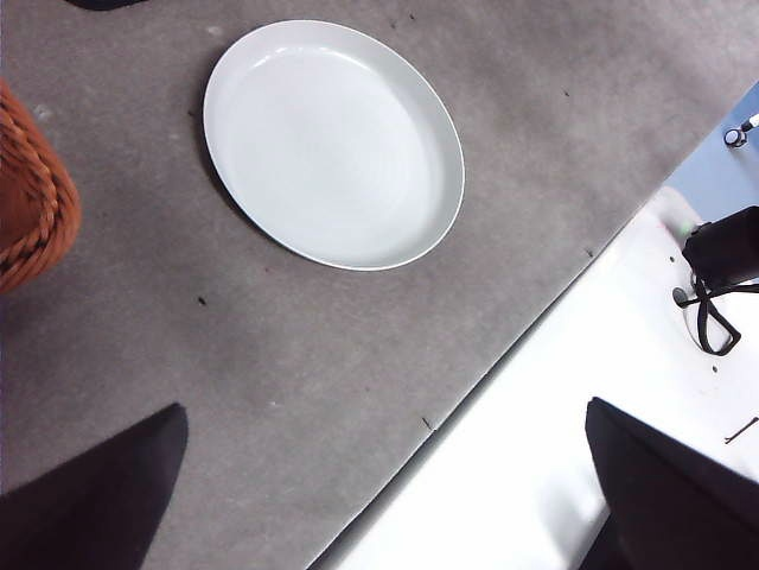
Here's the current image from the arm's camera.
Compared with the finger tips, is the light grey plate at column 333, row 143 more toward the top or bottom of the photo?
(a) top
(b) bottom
a
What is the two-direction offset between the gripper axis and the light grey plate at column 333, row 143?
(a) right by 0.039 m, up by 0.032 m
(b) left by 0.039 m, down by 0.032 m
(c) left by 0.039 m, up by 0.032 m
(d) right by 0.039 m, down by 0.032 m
c
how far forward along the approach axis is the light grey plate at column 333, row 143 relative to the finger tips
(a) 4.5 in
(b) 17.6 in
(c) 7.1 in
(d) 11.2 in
d
